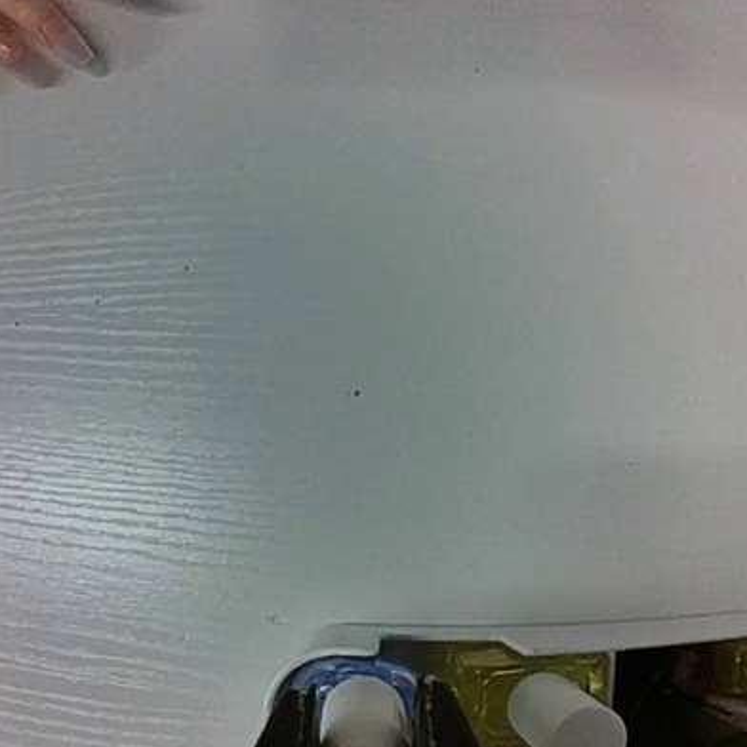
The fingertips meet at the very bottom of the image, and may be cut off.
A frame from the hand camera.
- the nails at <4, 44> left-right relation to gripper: Left
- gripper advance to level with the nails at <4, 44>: 6.4 inches
